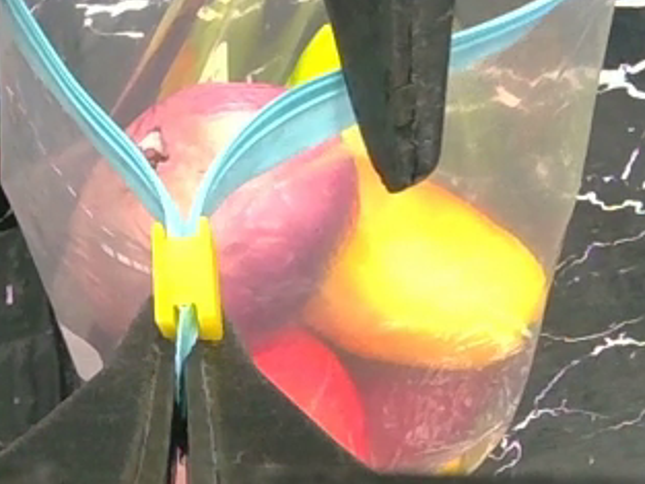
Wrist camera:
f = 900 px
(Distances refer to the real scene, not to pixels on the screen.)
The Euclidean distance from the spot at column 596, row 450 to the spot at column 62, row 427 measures 30.4cm.
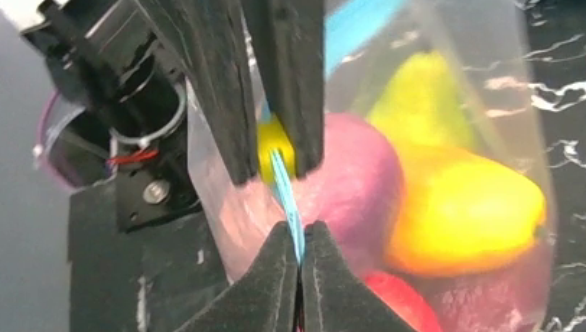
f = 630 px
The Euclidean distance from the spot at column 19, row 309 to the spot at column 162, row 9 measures 38.1cm.
